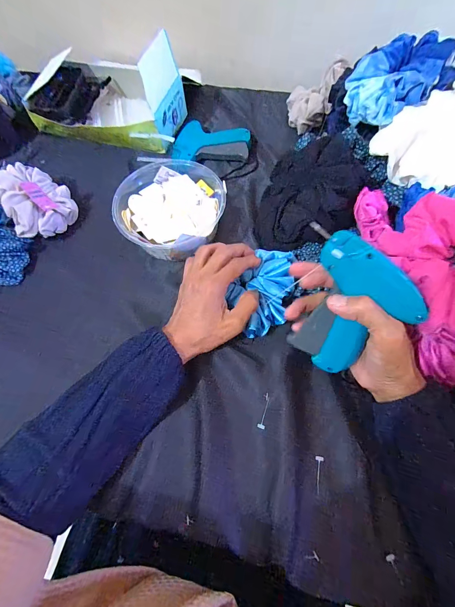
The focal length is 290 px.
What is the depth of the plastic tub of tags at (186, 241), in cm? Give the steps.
Opposite edges: (111, 208), (225, 208)
Actual size ≈ 15.6 cm
Size in pixels = 225 − 111 = 114 px
Distance from the camera = focal length × actual size ÷ size in pixels = 290 × 15.6 ÷ 114 = 39.7 cm
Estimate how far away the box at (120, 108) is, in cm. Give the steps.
Opposite edges: (23, 103), (186, 103)
Actual size ≈ 26.5 cm
Size in pixels = 186 − 23 = 163 px
Distance from the camera = focal length × actual size ÷ size in pixels = 290 × 26.5 ÷ 163 = 47.1 cm
